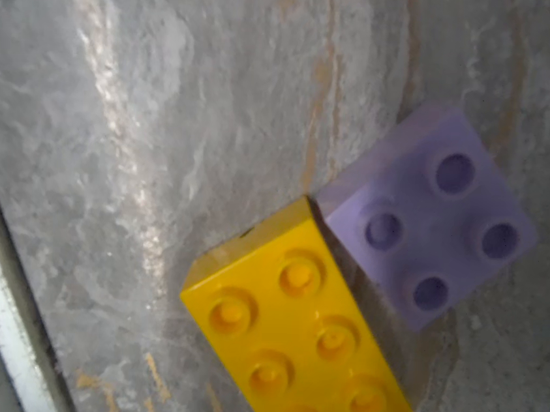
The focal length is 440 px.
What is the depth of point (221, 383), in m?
0.122
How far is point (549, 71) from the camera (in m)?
0.099
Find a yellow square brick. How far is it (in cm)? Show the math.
Location: (266, 296)
Endpoints: (242, 391), (368, 329)
Size in the image = sqrt((368 - 242)**2 + (391 - 329)**2) = 140 px
Actual size ~ 3.1 cm
Distance from the camera = focal length * actual size / size in the image = 440 * 3.1 / 140 = 9.7 cm
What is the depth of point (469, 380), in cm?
12.4
